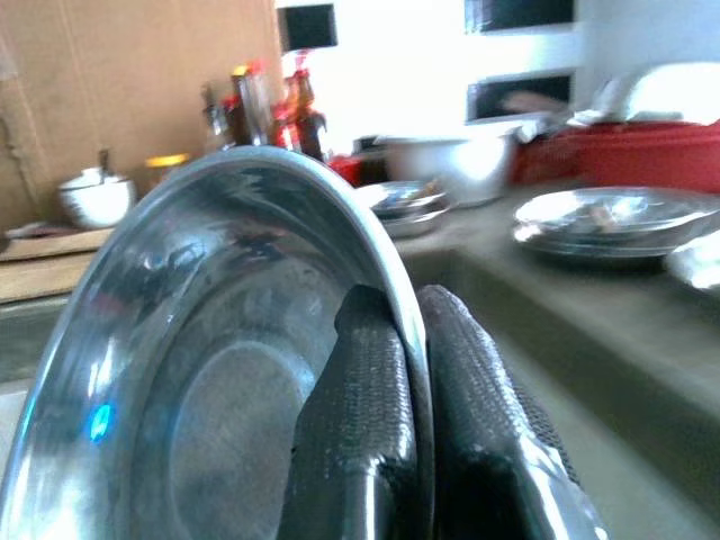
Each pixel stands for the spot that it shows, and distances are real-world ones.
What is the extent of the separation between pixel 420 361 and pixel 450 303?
0.016 m

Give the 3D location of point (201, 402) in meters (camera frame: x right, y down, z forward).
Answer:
(-0.053, 0.047, 0.154)

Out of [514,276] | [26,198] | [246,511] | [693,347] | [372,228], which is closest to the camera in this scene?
[372,228]

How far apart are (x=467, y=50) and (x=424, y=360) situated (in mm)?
1074

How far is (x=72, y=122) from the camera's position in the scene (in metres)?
0.929

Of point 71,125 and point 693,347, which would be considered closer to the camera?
point 693,347

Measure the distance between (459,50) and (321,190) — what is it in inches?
40.68

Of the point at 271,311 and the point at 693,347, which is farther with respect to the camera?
the point at 693,347

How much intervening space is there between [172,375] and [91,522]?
0.166ft

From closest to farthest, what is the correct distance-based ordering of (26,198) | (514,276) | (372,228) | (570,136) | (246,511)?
(372,228) < (246,511) < (514,276) < (570,136) < (26,198)

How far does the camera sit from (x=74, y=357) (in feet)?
0.508

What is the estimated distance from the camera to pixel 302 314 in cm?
13.9

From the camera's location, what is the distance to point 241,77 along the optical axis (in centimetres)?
80.4

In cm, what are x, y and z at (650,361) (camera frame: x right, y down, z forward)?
(19.6, 6.6, 30.4)

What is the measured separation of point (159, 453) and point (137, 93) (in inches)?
37.64

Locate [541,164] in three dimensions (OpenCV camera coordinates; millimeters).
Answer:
(324, -176, 805)

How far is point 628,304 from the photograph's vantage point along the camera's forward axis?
36.9 cm

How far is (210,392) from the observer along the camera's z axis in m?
0.154

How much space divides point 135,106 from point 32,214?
12.98 inches

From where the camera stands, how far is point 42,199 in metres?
0.970

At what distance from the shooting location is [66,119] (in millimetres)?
927

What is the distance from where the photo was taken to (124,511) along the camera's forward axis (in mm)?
150

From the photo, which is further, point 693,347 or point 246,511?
point 693,347
